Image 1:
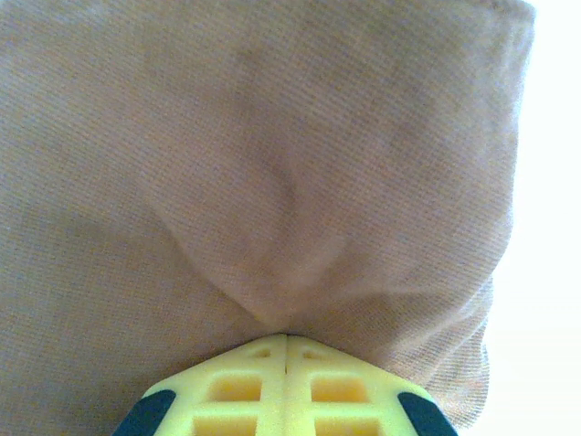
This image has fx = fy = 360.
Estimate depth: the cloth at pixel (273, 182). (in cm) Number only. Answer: 7
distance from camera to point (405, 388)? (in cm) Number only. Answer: 7
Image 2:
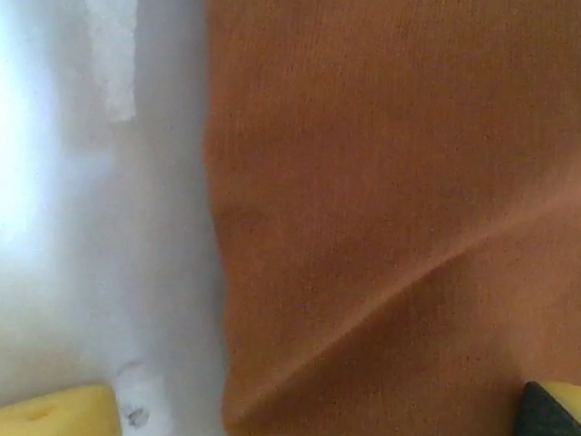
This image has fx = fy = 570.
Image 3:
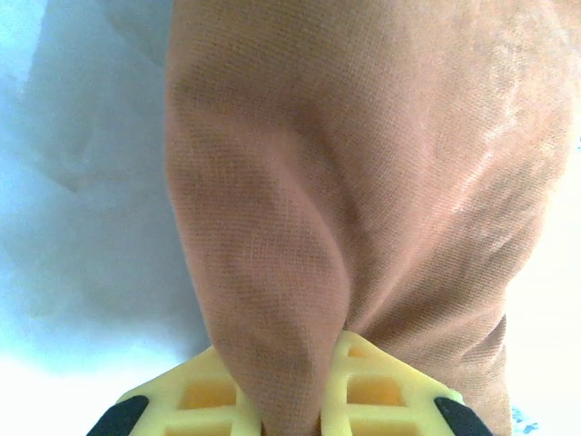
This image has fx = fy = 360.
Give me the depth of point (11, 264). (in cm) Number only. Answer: 9
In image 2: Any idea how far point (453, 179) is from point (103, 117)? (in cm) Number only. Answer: 5
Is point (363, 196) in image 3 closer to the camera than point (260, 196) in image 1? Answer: nope
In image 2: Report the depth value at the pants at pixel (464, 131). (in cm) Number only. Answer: 8
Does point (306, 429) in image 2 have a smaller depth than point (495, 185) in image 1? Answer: nope
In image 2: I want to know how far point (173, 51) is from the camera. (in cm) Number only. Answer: 8
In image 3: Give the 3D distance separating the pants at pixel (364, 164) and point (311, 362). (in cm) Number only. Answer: 5
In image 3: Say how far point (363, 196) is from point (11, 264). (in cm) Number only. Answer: 9
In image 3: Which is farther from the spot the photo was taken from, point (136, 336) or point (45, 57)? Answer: point (136, 336)
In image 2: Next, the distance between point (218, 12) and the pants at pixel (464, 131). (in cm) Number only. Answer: 4
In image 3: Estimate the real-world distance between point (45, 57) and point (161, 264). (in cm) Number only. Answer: 7
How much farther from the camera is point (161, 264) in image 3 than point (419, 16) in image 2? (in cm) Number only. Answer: 4
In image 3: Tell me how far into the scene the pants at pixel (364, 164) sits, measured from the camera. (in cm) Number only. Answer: 10
